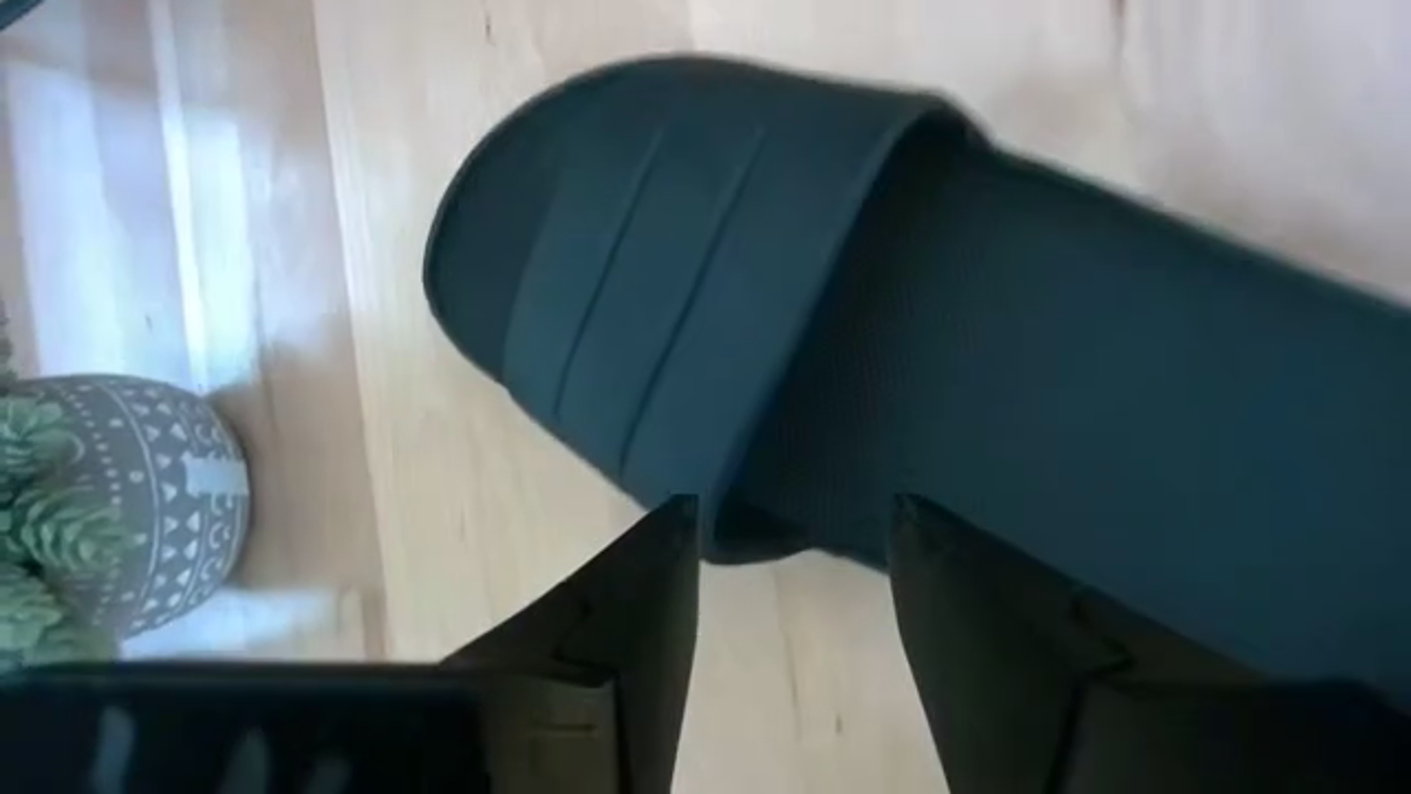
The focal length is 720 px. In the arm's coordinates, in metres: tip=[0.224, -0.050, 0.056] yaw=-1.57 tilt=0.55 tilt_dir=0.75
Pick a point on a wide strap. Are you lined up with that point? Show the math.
Wide strap: pixel (722, 157)
Where the gripper would land: (824, 511)
Gap right in the image ~ -0.012 m
Gap up in the image ~ 0.063 m
Image right, in the arm's axes = (cos(yaw), sin(yaw)) = (cos(-1.57), sin(-1.57)) = (0.001, -1.000)
Image up, in the arm's axes = (-sin(yaw), cos(yaw)) = (1.000, 0.001)
Move = gap right * image right + gap up * image up = -0.012 * (0.001, -1.000) + 0.063 * (1.000, 0.001) = (0.063, 0.012) m
New position = tip + move = (0.224, -0.050) + (0.063, 0.012) = (0.287, -0.038) m
Distance to move = sqrt(0.063**2 + 0.012**2) = 0.064 m
Lined up (within 0.02 m)? 0.064 >= 0.02, so no
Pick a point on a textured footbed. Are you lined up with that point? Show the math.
Textured footbed: pixel (1074, 371)
Where the gripper would land: (824, 511)
Gap right in the image ~ 0.044 m
Gap up in the image ~ 0.025 m
Image right, in the arm's axes = (cos(yaw), sin(yaw)) = (cos(-1.57), sin(-1.57)) = (0.001, -1.000)
Image up, in the arm's axes = (-sin(yaw), cos(yaw)) = (1.000, 0.001)
Move = gap right * image right + gap up * image up = 0.044 * (0.001, -1.000) + 0.025 * (1.000, 0.001) = (0.025, -0.044) m
New position = tip + move = (0.224, -0.050) + (0.025, -0.044) = (0.249, -0.094) m
Distance to move = sqrt(0.025**2 + (-0.044)**2) = 0.051 m
Lined up (within 0.02 m)? 0.051 >= 0.02, so no
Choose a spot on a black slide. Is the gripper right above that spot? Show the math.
Black slide: pixel (658, 241)
Where the gripper would land: (824, 511)
Gap right in the image ~ -0.022 m
Gap up in the image ~ 0.048 m
Image right, in the arm's axes = (cos(yaw), sin(yaw)) = (cos(-1.57), sin(-1.57)) = (0.001, -1.000)
Image up, in the arm's axes = (-sin(yaw), cos(yaw)) = (1.000, 0.001)
Move = gap right * image right + gap up * image up = -0.022 * (0.001, -1.000) + 0.048 * (1.000, 0.001) = (0.048, 0.022) m
New position = tip + move = (0.224, -0.050) + (0.048, 0.022) = (0.272, -0.028) m
Distance to move = sqrt(0.048**2 + 0.022**2) = 0.053 m
Lined up (within 0.02 m)? 0.053 >= 0.02, so no
